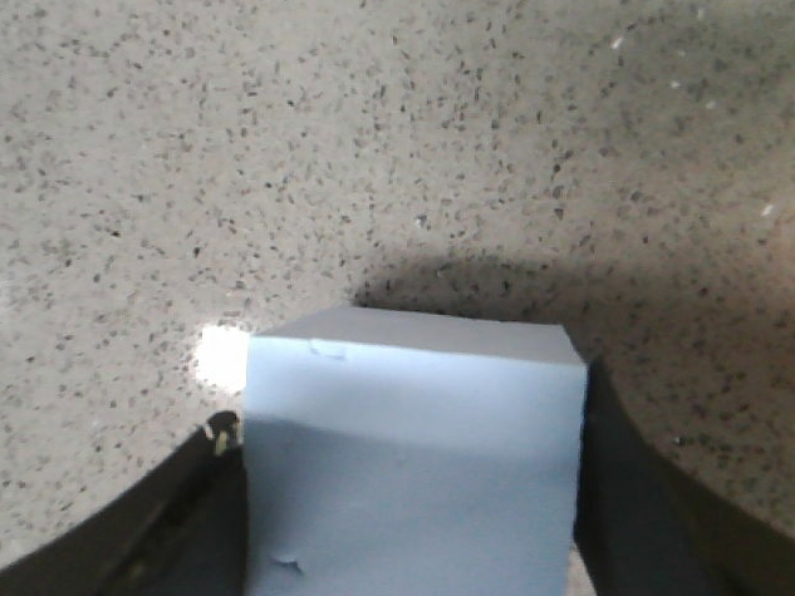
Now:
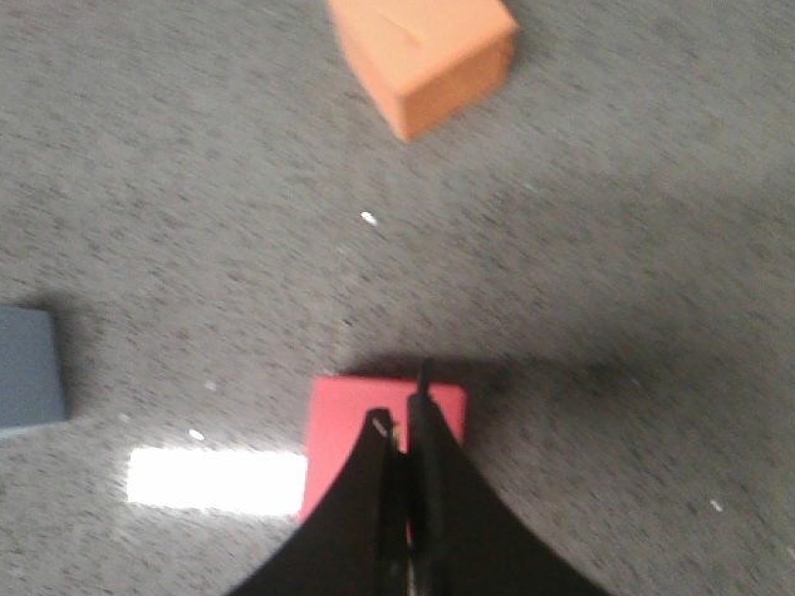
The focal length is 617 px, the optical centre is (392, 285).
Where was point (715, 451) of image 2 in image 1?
out of view
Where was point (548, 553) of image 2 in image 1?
on the gripper
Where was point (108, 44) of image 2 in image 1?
[337, 89]
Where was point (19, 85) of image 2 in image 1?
[162, 150]
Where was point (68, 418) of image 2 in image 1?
out of view
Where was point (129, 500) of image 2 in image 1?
out of view
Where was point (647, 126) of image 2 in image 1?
out of view
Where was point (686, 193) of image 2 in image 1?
out of view
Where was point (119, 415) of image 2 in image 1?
out of view
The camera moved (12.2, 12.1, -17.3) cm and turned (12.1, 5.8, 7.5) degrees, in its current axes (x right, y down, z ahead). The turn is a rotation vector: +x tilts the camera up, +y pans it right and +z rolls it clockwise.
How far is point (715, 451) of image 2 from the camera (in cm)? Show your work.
In image 1: out of view, so can't triangulate
Estimated depth ≈ 29.4 cm
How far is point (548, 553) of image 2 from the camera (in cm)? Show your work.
In image 1: it moves with the camera, so can't triangulate
Estimated depth ≈ 6.8 cm
